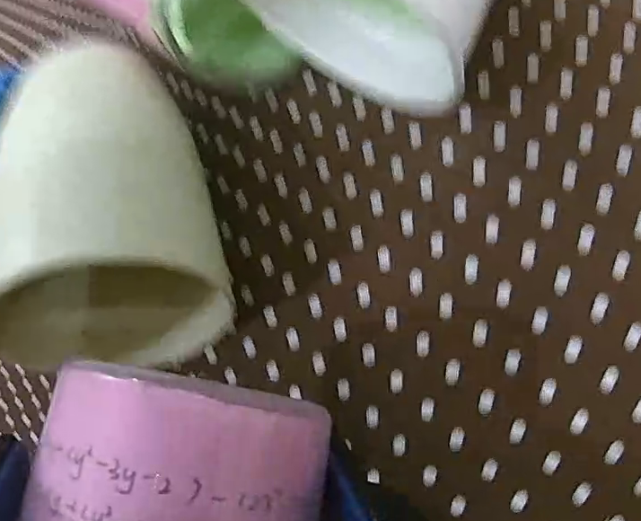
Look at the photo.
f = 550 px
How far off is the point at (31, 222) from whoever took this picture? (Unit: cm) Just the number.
13.7
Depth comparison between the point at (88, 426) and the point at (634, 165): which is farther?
point at (634, 165)
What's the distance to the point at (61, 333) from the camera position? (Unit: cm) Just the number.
17.9
